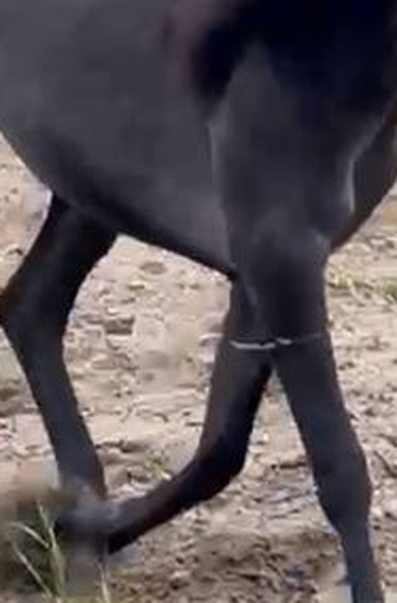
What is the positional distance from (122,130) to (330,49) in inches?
21.8

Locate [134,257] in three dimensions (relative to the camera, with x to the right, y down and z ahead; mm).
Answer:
(-214, -146, 7256)

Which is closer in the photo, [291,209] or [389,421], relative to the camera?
[291,209]

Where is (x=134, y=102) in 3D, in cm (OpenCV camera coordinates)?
(-12, -38, 410)

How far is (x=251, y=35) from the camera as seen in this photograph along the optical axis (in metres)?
3.80

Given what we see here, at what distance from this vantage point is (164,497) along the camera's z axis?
13.8 ft

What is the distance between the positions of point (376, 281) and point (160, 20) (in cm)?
287

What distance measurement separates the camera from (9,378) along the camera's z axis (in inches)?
226

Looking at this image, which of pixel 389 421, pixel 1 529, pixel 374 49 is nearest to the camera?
pixel 374 49

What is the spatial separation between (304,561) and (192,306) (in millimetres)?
2313

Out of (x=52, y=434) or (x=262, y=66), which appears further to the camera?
(x=52, y=434)

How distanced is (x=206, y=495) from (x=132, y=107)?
0.76 m

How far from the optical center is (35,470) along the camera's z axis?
194 inches

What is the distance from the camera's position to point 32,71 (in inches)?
170

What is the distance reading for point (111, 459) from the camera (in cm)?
510

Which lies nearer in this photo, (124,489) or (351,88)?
(351,88)

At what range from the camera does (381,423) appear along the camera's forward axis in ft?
17.3

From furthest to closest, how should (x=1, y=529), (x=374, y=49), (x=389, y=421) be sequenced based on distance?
(x=389, y=421) → (x=1, y=529) → (x=374, y=49)

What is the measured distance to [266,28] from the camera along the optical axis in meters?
3.78

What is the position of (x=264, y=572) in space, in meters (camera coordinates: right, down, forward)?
(0.13, 0.53, 4.24)

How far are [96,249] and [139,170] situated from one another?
2.79 feet

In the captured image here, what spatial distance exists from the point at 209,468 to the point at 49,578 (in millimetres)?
404

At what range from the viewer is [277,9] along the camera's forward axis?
3.77m
